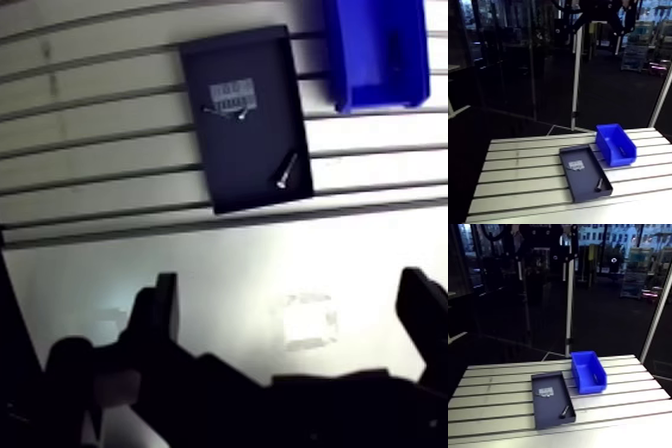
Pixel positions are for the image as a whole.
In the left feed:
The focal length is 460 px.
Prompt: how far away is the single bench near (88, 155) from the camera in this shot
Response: Around 21.9 inches.

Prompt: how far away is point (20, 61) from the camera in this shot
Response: Around 20.0 inches.

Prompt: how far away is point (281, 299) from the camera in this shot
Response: Around 24.5 inches.

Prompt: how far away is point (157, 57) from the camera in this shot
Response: Around 20.3 inches.

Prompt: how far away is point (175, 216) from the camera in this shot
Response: Around 23.2 inches.

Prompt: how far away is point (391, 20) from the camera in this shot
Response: Around 19.6 inches.

